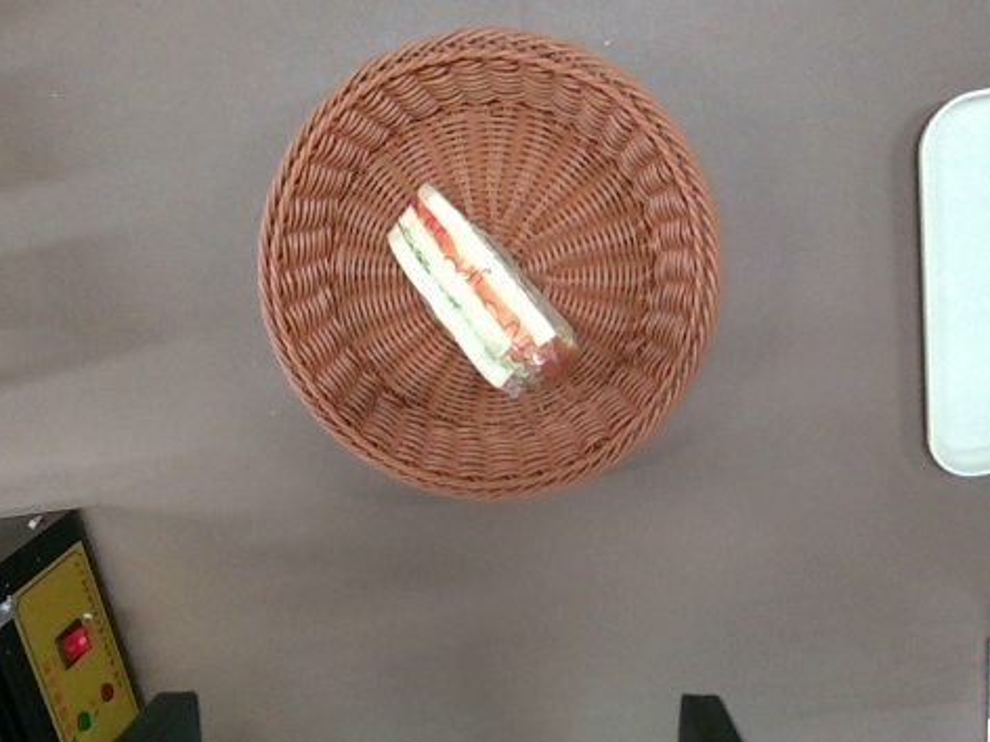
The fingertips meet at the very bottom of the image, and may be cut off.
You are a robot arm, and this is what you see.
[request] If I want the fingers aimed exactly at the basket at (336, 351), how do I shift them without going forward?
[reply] 10.3 cm left and 5.1 cm up should do it.
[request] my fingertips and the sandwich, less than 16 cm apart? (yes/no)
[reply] No.
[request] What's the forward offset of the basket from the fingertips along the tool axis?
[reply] About 41.4 cm along the axis.
